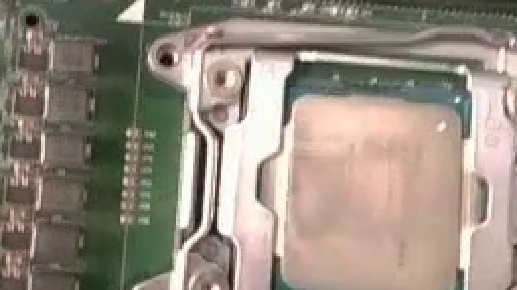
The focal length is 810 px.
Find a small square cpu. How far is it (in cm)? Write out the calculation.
Position in the image: (372, 191)
Edge pixels: (286, 191), (462, 204)
Size in the image = √((462 - 286)² + (204 - 191)²) = 176 px
Real size ≈ 3.9 cm
Depth = focal length × real size / size in the image = 810 × 3.9 / 176 = 17.9 cm
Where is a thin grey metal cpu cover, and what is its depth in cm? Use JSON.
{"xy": [215, 100], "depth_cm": 18.0}
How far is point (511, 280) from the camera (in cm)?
17.7
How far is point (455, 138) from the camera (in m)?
0.177
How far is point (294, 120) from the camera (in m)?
0.177
